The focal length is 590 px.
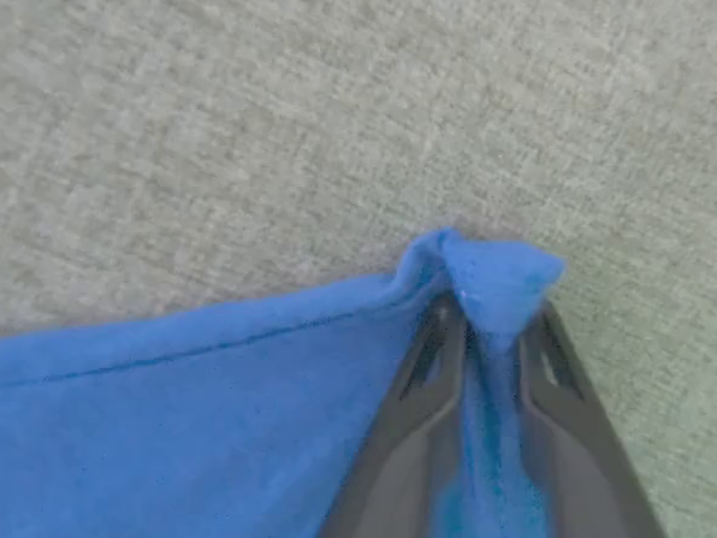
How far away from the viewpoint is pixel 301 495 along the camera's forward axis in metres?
0.095

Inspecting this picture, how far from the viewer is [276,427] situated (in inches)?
3.70

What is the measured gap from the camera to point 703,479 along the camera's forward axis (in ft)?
0.340

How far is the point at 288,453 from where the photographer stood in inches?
3.72

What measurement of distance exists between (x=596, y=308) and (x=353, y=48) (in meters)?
0.059

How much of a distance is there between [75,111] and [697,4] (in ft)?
0.333

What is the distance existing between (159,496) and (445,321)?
48 millimetres

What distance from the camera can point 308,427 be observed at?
3.70 inches

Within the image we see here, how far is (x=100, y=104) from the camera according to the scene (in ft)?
0.309

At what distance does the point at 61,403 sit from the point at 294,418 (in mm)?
31

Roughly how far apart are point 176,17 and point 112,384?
5.4cm

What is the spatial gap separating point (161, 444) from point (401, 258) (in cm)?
4.3

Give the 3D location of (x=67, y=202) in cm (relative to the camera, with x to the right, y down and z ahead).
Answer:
(-4.1, -1.0, 9.6)

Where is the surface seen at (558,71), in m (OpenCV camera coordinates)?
(0.033, -0.033, 0.094)

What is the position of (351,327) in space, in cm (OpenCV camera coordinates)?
(-0.1, 0.9, 9.3)

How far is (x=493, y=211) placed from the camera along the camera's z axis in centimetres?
9.6

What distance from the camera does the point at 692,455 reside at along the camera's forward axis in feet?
0.338

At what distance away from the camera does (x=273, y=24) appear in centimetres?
9.3
